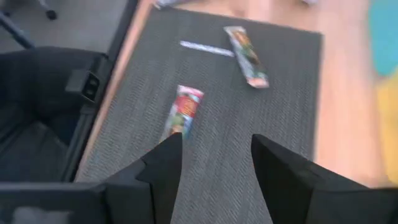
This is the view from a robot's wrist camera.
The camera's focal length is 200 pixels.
Question: Can you see whether the spot at column 289, row 204 or the red bar seen at column 183, row 112 is farther from the camera?
Answer: the red bar seen at column 183, row 112

Question: For the spot at column 161, row 96 and the spot at column 38, row 134, whose distance to the camera is larger?
Answer: the spot at column 38, row 134

Question: Measure the red bar seen at column 183, row 112 to the spot at column 317, row 176, straight line. Roughly is fine.
Answer: 0.27 metres

